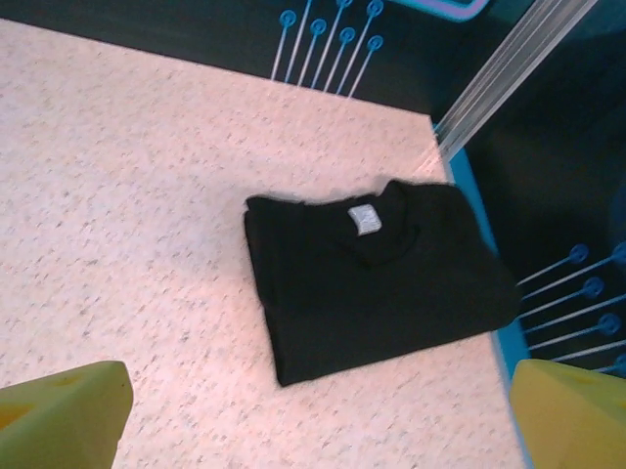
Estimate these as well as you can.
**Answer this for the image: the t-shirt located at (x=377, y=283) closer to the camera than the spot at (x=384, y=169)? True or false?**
True

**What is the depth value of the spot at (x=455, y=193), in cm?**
43.7 centimeters

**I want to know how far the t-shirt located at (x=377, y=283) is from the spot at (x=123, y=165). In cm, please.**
27.0 centimeters

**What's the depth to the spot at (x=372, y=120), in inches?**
20.7 inches

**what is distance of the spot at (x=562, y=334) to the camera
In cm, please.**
38.6 centimeters

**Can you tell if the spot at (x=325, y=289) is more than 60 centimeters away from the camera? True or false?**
False

